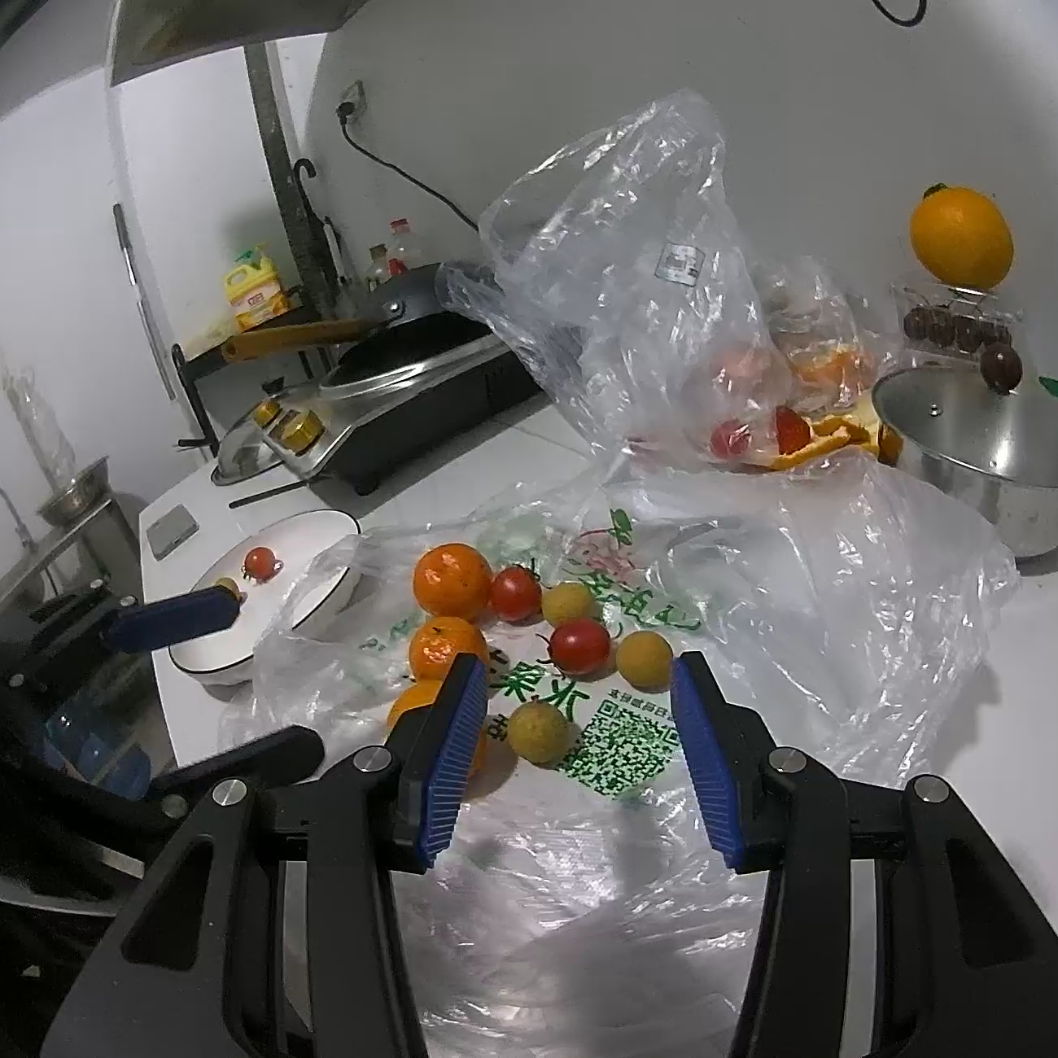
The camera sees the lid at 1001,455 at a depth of 8 inches.
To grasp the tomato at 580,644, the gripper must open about 1 inch.
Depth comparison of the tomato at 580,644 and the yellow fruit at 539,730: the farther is the tomato.
